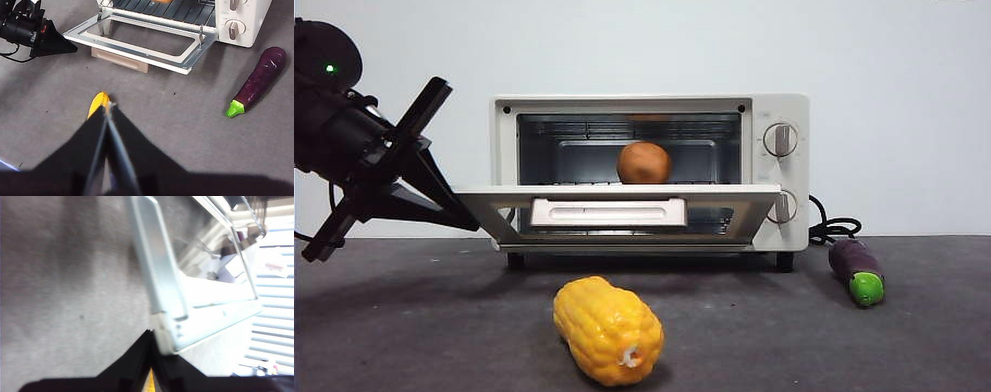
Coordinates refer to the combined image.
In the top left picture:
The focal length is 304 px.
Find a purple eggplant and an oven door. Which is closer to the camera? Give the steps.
Purple eggplant: pixel (259, 80), depth ~ 54.0 cm
Oven door: pixel (139, 37), depth ~ 72.9 cm
Comparison: 54.0 < 72.9
Closer to the camera: purple eggplant
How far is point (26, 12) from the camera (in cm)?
62.9
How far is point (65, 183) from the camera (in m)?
0.055
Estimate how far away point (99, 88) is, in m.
0.663
